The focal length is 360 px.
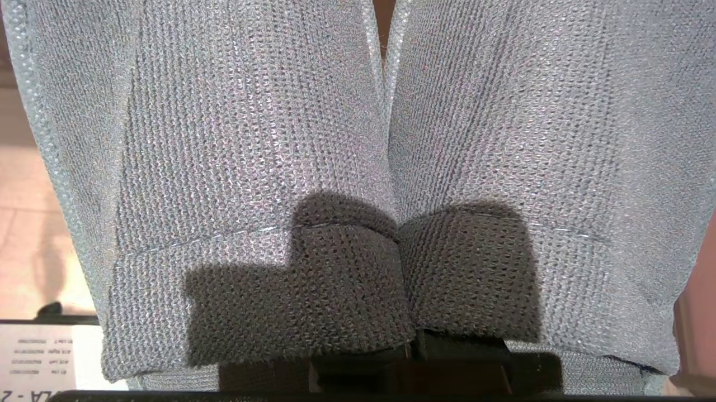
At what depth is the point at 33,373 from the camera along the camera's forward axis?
0.365 meters

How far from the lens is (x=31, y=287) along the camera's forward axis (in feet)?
2.055

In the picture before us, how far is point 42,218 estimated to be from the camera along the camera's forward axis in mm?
662

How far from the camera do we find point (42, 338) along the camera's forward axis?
0.373 m

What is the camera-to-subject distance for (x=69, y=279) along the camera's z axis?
0.631m

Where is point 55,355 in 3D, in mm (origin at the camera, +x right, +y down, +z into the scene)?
(-314, 159, 369)

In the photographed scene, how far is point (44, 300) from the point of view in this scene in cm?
62.0

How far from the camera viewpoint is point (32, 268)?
2.084ft

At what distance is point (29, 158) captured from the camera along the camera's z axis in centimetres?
69.5

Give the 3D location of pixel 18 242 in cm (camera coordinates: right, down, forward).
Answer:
(-61.9, 7.2, 64.9)

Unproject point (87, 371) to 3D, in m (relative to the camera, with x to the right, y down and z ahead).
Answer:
(-0.280, 0.173, 0.367)

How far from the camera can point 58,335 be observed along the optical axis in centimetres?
37.4
